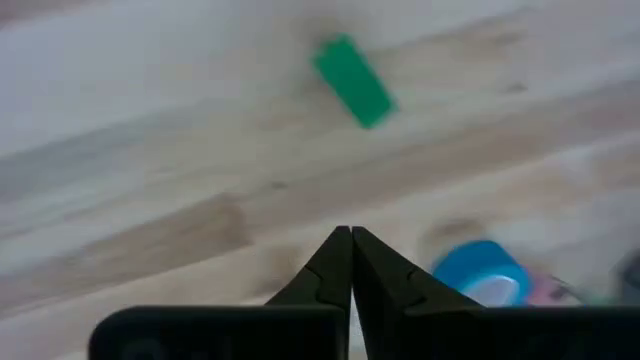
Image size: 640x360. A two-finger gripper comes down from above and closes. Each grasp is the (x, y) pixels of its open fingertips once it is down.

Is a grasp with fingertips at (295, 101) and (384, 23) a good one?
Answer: Yes

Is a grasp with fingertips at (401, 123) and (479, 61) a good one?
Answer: No

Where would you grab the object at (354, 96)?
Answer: [[315, 107], [386, 50]]

